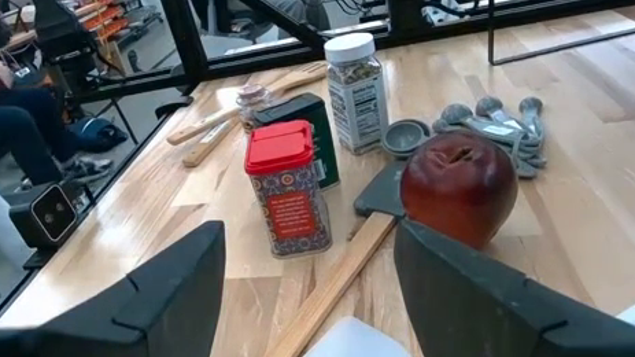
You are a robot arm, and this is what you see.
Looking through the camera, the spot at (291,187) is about 30 cm away.
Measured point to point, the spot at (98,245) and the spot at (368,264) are 25 cm apart.
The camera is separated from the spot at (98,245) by 39 cm.
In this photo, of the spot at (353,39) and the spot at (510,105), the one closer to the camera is the spot at (353,39).
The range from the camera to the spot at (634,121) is 40 cm.
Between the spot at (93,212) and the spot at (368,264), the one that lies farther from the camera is the spot at (93,212).
